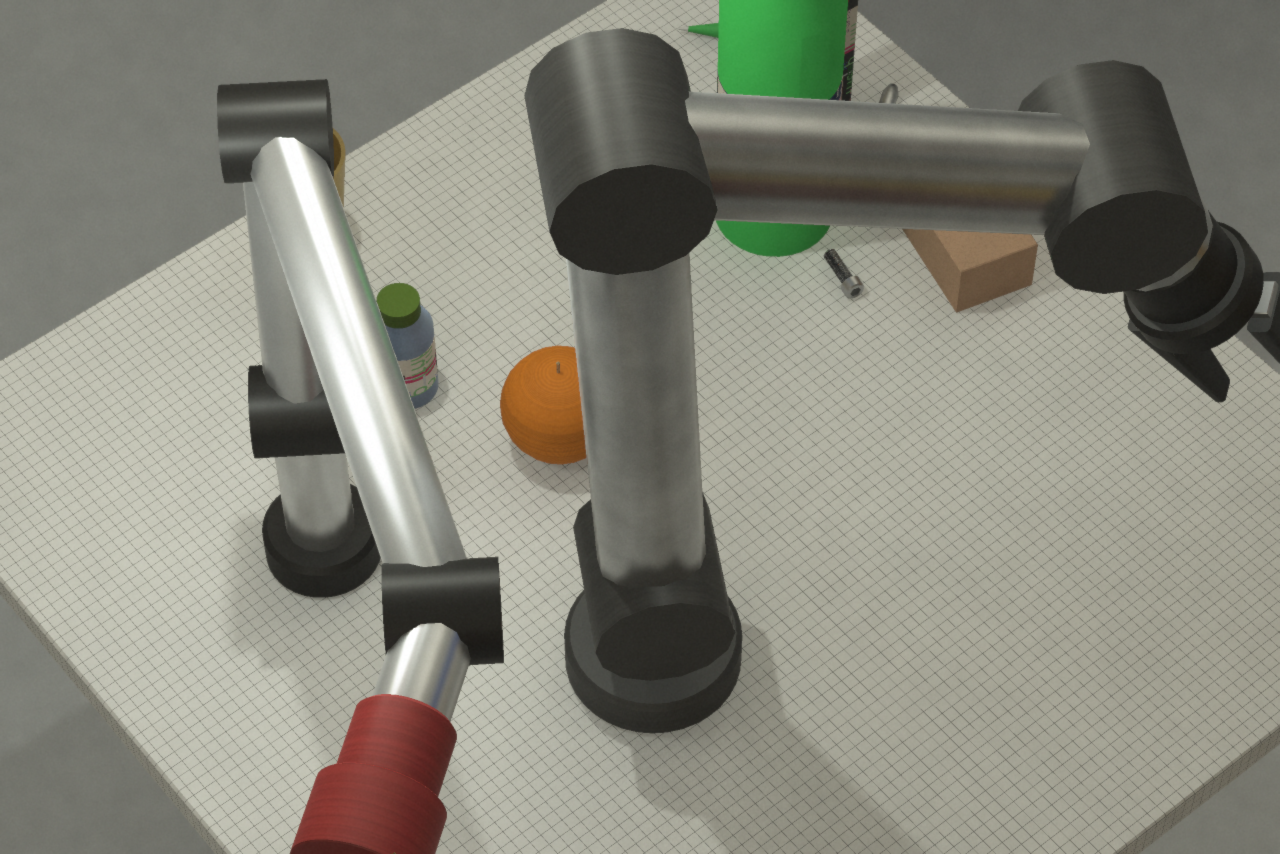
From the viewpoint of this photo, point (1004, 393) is 7.5 feet away.
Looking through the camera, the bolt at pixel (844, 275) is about 7.7 feet away.
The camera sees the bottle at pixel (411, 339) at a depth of 7.3 feet.
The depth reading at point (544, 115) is 5.7 feet.
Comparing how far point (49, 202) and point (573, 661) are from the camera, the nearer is point (573, 661).
